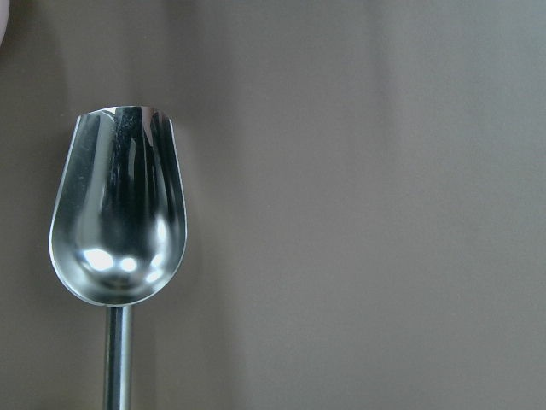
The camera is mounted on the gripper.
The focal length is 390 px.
Q: Please determine how far apart the metal scoop at pixel [119, 213] and the surface at [147, 218] are. Use centimeters.
A: 2.0
Q: Judging from the image, how far is the surface at [294, 235] from the surface at [219, 149] (centimeters)?
A: 9.0
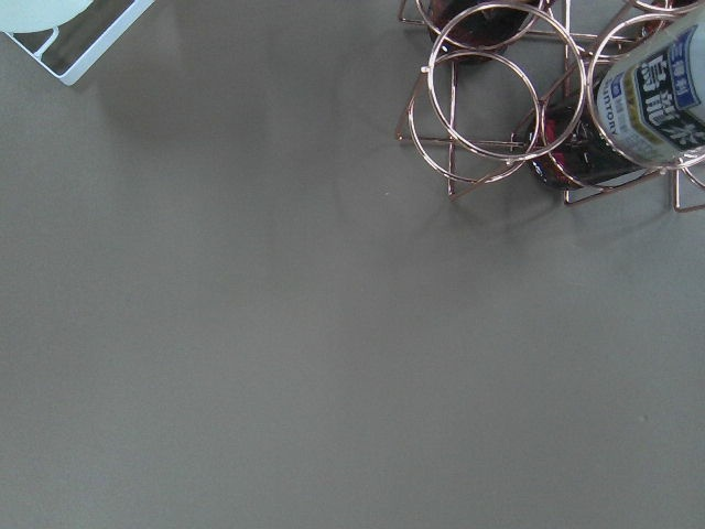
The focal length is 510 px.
Q: Please determine how far apart the bottle at pixel [651, 95] and the surface at [61, 276] are. Use centimeters.
A: 37.9
Q: Judging from the image, how far is the surface at [480, 21] from the surface at [424, 500] (centimeters)?
A: 33.3
